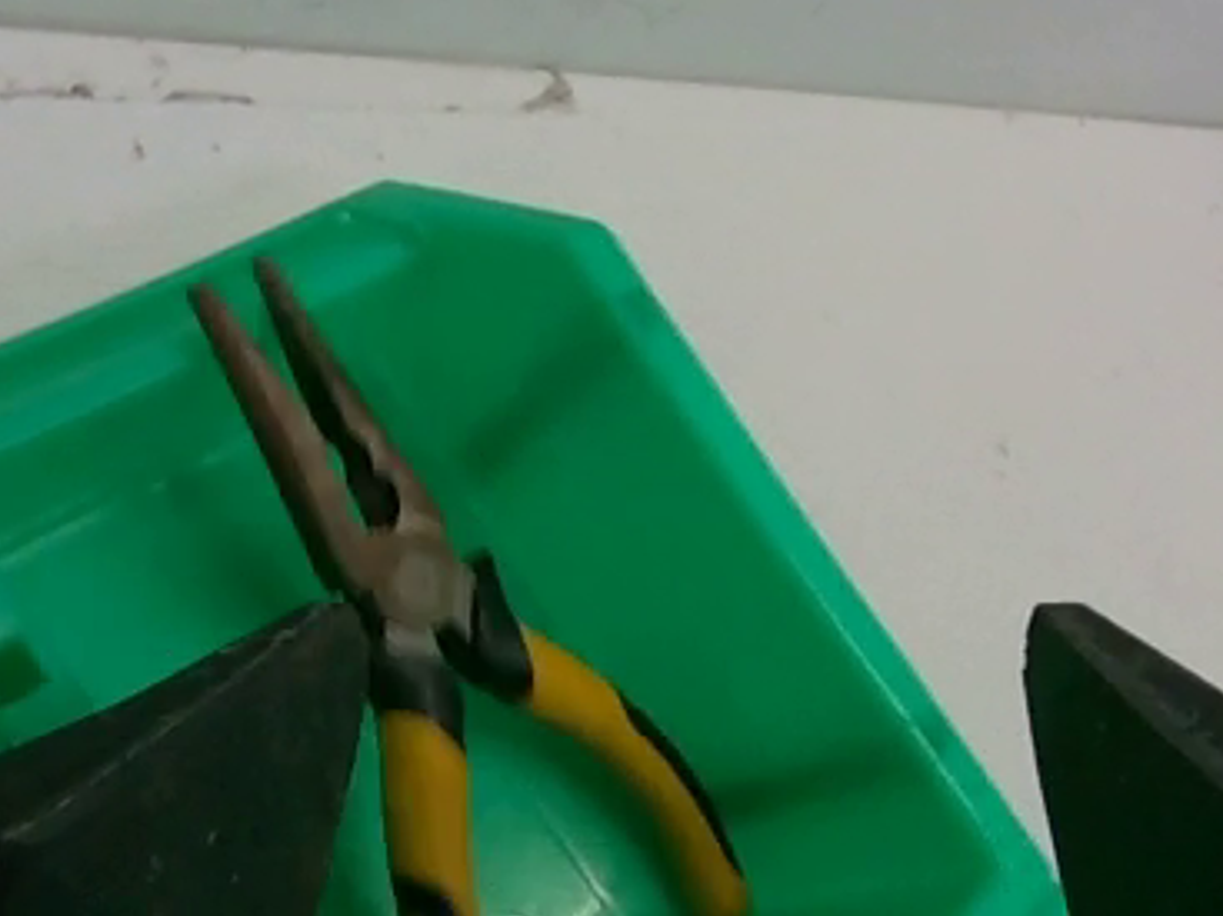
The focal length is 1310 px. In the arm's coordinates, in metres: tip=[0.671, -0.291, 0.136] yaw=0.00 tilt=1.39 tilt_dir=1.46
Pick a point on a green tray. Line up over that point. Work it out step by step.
Green tray: at (54, 504)
Where the gripper would land: (452, 784)
Offset right in the picture ≈ -0.066 m
Offset up in the picture ≈ 0.046 m
Picture right, in the arm's axes = (cos(yaw), sin(yaw)) = (cos(0.00), sin(0.00)) = (1.000, 0.000)
Picture up, in the arm's axes = (-sin(yaw), cos(yaw)) = (0.000, 1.000)
Move = offset right · picture right + offset up · picture up = -0.066 · (1.000, 0.000) + 0.046 · (0.000, 1.000) = (-0.066, 0.046) m
Goal = tip + move = (0.671, -0.291) + (-0.066, 0.046) = (0.605, -0.245) m
Length of the move = √((-0.066)² + 0.046²) = 0.080 m
Lined up to begin with (within 0.02 m)? 0.080 ≥ 0.02, so no
